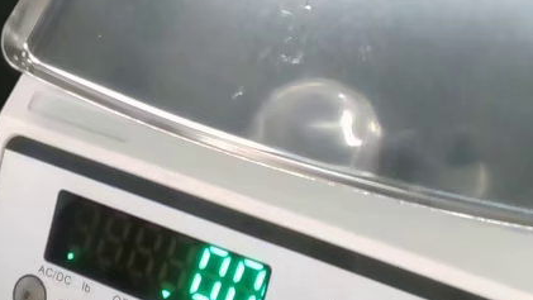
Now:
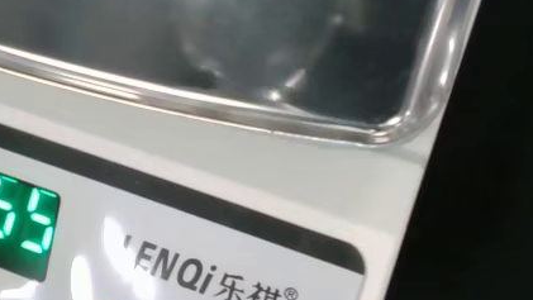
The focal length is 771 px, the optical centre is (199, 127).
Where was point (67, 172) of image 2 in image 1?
[278, 247]
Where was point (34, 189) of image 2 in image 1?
[241, 262]
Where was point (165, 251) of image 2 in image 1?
out of view
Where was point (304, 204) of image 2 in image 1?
[495, 281]
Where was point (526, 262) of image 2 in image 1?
out of view
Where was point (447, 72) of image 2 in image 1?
out of view
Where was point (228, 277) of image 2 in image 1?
out of view
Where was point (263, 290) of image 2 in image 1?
out of view
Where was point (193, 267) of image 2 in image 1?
out of view
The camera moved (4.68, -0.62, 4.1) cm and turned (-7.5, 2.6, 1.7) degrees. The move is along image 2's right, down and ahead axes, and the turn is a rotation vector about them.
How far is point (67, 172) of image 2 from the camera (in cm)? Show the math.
Match in image 1: (278, 247)
Lens distortion: small
Corrected for the turn = (278, 247) rotated by (7.5, -2.6, -1.7) degrees = (244, 143)
Shift in x = 244 − 67 = 177 px
Pixels from centre = 244 − 199 = 45 px
Depth = (focal length × move right − pixels from centre × move ahead) ÷ shift = (771 × 4.68 − 45 × 4.1) ÷ 177 = (3608.28 − 184.5) ÷ 177 = 3423.78 ÷ 177 = 19.3 cm
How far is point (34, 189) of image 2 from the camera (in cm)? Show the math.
Match in image 1: (241, 262)
Lens distortion: small
Corrected for the turn = (241, 262) rotated by (7.5, -2.6, -1.7) degrees = (208, 159)
Shift in x = 208 − 34 = 174 px
Pixels from centre = 208 − 199 = 9 px
Depth = (focal length × move right − pixels from centre × move ahead) ÷ shift = (771 × 4.68 − 9 × 4.1) ÷ 174 = (3608.28 − 36.9) ÷ 174 = 3571.38 ÷ 174 = 20.5 cm
